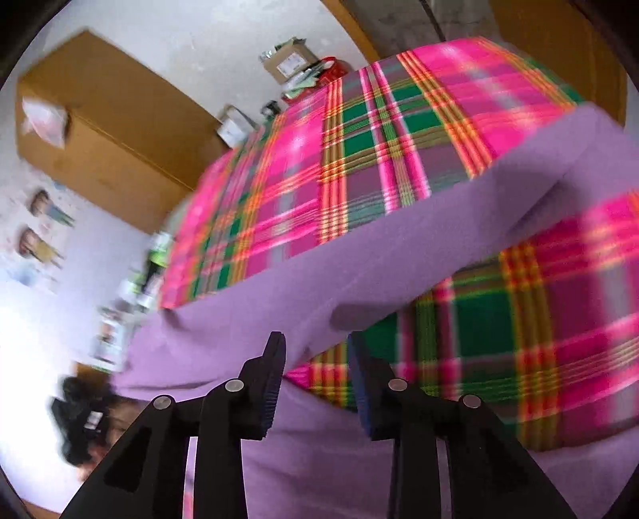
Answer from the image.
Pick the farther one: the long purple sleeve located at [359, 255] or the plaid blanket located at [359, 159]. plaid blanket
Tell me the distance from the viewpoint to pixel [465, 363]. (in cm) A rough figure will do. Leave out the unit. 12
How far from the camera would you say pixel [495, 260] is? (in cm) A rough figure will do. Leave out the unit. 13
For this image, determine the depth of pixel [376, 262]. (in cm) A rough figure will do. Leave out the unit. 16
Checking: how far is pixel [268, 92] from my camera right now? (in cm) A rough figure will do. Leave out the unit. 107
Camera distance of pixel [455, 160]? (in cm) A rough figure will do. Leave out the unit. 17
